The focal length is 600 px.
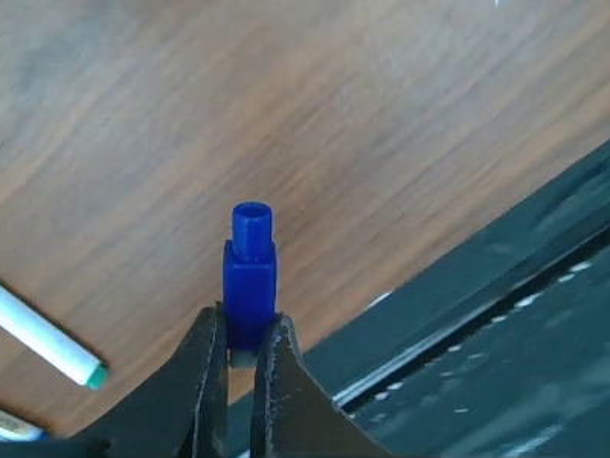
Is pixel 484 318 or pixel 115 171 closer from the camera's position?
pixel 115 171

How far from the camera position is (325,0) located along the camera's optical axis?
0.209 m

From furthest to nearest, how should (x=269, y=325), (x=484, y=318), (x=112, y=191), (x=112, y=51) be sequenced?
1. (x=484, y=318)
2. (x=112, y=191)
3. (x=112, y=51)
4. (x=269, y=325)

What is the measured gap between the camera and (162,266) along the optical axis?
247 mm

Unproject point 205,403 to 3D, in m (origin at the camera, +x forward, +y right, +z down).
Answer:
(0.089, -0.015, 0.026)

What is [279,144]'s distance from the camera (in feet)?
0.749

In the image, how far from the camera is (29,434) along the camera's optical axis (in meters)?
0.269

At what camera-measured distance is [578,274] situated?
0.250 m

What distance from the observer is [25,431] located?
0.881 ft

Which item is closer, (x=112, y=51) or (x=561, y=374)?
(x=112, y=51)

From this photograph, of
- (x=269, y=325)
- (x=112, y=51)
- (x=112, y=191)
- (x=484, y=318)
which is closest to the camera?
(x=269, y=325)

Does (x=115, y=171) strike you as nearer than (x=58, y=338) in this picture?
Yes

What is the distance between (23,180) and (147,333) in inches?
3.25

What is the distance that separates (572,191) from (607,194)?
0.57 inches

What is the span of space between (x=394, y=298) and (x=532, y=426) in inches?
3.61

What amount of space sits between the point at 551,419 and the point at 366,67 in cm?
17.9

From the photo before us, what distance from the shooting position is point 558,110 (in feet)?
0.741

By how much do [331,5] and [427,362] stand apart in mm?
156

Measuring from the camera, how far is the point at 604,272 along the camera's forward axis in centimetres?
25.0

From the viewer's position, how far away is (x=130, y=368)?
0.871 feet

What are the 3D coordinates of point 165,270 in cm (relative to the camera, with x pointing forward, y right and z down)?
(24.7, -5.9, 1.8)

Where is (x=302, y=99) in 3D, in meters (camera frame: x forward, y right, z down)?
(0.222, -0.001, -0.048)
